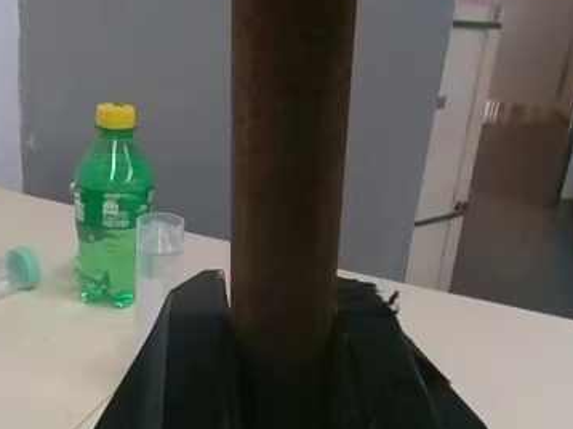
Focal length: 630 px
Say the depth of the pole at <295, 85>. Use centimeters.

Approximately 6.7 cm

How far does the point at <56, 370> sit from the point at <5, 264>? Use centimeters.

Approximately 15.5 cm

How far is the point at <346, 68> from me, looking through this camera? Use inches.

Approximately 2.8 in

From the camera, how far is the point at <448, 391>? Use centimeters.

Approximately 7.2 cm

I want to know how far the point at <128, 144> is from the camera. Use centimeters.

Approximately 48.4 cm

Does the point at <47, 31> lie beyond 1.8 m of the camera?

No

